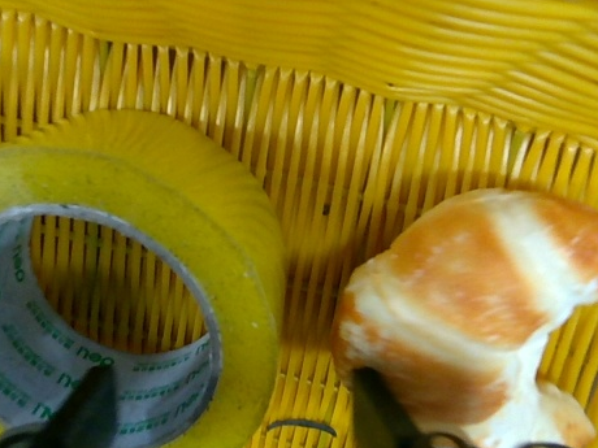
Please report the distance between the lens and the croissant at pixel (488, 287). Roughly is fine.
5 inches

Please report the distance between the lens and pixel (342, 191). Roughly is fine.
7 inches

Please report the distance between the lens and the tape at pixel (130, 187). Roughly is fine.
5 inches

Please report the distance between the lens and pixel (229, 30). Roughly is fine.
5 inches

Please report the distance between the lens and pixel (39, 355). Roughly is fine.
7 inches

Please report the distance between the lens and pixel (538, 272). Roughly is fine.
5 inches

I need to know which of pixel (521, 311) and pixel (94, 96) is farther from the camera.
pixel (94, 96)

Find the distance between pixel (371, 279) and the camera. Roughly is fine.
6 inches

